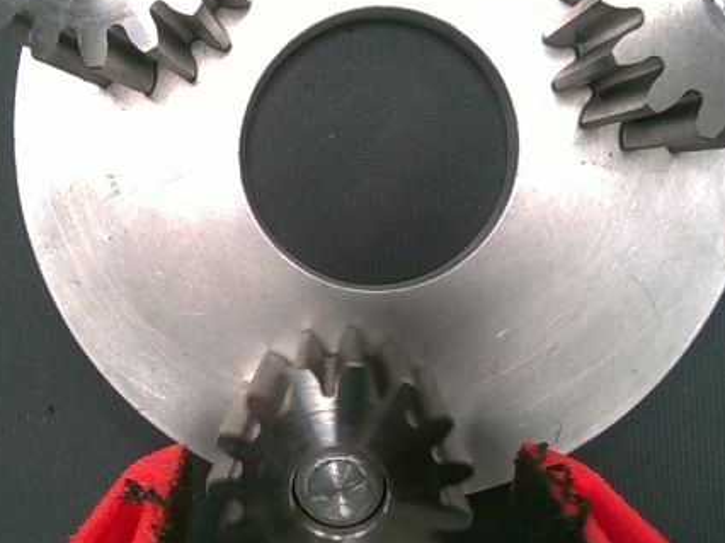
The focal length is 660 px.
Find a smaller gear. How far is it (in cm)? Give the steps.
Pixel: (334, 479)
Edges: (223, 532), (450, 419)
Apparent size = √((450 - 223)² + (532 - 419)²) = 254 px
True size ≈ 3.9 cm
Distance from the camera = focal length · true size / apparent size = 660 · 3.9 / 254 = 10.1 cm
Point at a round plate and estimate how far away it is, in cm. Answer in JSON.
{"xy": [599, 271], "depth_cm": 11.8}
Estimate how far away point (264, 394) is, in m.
0.101
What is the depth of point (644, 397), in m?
0.131
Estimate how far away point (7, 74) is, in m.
0.126
